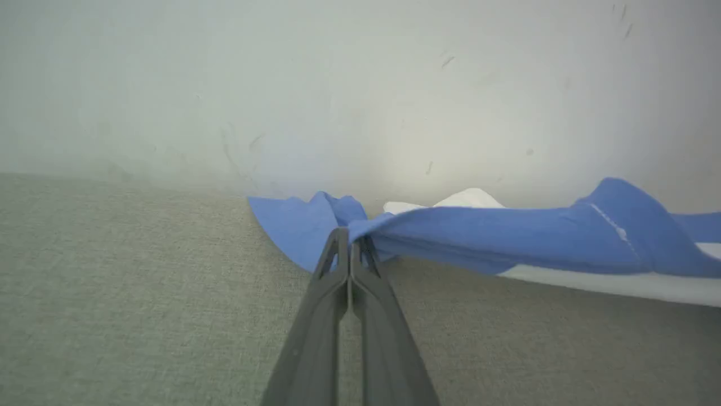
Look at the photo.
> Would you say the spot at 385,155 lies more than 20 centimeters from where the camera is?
yes
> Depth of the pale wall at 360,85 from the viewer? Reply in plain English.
Close to 30.0 centimeters.
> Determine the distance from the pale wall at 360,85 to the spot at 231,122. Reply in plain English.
15.9 centimeters
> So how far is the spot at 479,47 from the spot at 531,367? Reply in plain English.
27.5 centimeters
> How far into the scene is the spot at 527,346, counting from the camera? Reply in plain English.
The camera is 18.5 centimeters from the spot at 527,346.
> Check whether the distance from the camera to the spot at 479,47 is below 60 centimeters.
yes
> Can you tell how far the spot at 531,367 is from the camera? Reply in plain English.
It's 17.2 centimeters away.
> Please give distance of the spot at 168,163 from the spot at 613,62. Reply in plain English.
Best guess: 53.1 centimeters.
